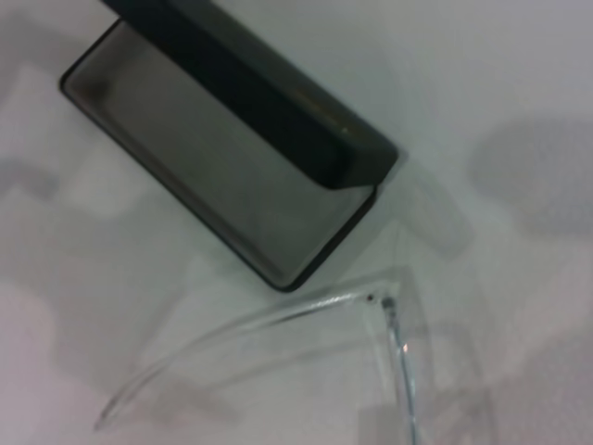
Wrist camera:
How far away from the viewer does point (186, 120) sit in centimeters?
28.7
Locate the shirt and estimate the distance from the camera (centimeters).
not visible
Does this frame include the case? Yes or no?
yes
